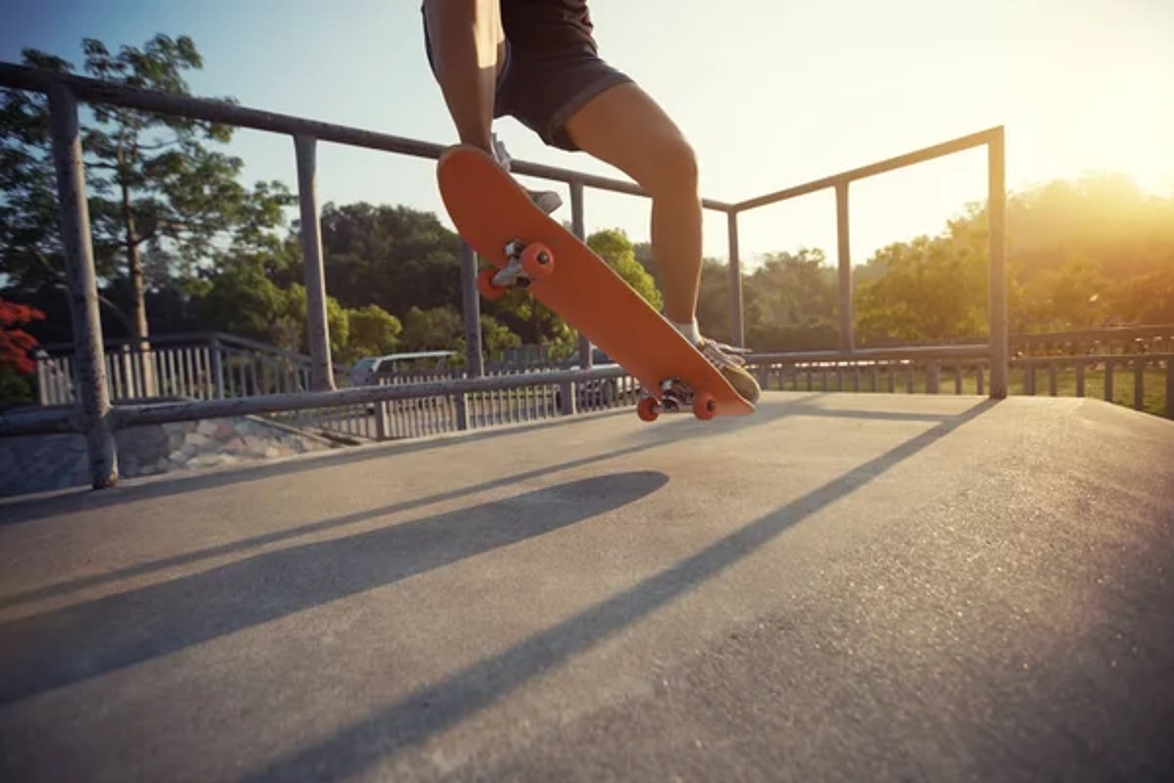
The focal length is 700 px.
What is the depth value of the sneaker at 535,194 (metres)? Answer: 1.42 m.
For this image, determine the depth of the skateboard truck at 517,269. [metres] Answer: 1.34 m.
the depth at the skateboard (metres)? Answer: 1.40 m.
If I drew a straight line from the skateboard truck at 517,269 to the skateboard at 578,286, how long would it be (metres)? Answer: 0.13 m.
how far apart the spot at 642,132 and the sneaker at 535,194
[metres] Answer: 0.27 m.
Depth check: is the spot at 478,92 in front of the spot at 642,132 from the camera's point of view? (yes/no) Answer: Yes.
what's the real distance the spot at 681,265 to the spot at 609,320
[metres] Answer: 0.25 m.
